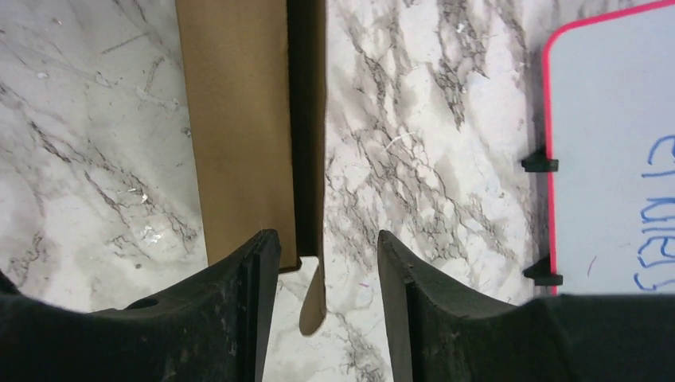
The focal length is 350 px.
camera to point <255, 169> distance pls About 0.180 m.
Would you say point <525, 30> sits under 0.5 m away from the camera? Yep.
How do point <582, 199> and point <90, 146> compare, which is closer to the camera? Point <90, 146>.
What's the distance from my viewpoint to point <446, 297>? About 0.075 m.
